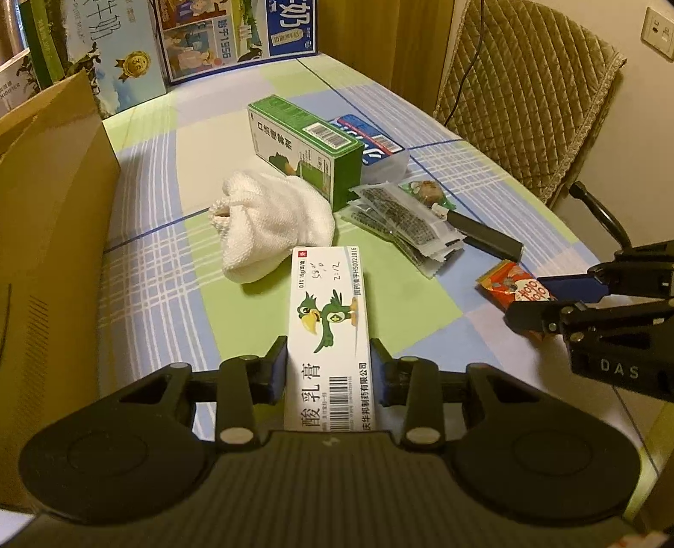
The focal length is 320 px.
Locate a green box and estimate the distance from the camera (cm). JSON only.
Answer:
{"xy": [304, 146], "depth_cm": 22.2}

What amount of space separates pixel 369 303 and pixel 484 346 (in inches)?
3.11

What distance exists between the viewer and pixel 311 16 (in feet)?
1.41

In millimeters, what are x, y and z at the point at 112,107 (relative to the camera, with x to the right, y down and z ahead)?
(-360, -267, 367)

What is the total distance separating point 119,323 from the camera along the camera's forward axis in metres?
0.18

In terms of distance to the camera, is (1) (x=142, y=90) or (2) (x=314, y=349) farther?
(1) (x=142, y=90)

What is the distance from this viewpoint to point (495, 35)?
0.53 metres

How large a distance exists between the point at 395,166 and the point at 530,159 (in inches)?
21.61

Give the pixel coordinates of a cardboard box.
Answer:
(48,253)

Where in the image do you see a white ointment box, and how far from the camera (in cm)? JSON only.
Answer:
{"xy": [330, 312], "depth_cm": 15.3}

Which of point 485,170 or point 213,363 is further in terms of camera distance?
point 485,170

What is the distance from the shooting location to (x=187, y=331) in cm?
18.3

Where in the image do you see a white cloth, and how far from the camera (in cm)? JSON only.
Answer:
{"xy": [275, 223], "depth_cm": 18.7}

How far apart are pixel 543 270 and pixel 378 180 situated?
0.16 m

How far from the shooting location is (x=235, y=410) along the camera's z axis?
2.75 inches

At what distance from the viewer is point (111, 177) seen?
25.7 centimetres

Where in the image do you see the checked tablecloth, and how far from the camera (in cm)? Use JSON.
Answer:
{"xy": [151, 270], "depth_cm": 21.0}

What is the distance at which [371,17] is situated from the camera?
56.8cm

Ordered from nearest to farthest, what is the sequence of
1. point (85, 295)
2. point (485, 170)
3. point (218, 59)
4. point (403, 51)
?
1. point (85, 295)
2. point (485, 170)
3. point (218, 59)
4. point (403, 51)

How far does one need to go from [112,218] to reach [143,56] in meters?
0.31

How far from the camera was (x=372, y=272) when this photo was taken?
21.5 centimetres

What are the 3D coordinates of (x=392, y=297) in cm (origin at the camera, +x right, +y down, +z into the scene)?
(3.6, 1.5, 20.3)

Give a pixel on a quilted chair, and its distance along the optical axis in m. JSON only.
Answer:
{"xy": [522, 90], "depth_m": 0.544}
